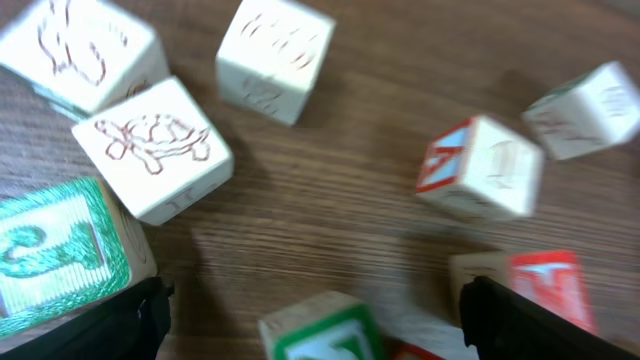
Question: Quick check: is the green-faced cube at 76,255 left or right of the hand in the frame?
Answer: left

Question: As seen in the frame, on which horizontal side of the fingertips is the pale cube at 81,49?
Answer: left

Question: Should the gripper move down or up in the image to line up with the white cube at 152,143?
Answer: up

Question: Should a helper move the white cube at 152,143 left or right, as seen here, to put it in line with the gripper?
Answer: right

Question: To get the white cube at 152,143 onto the green-faced cube at 76,255, is the required image direction down or up?
Answer: down

Question: If the goal is to widen the gap to the pale cube at 81,49, should the gripper travel up or down in the image?
Answer: down

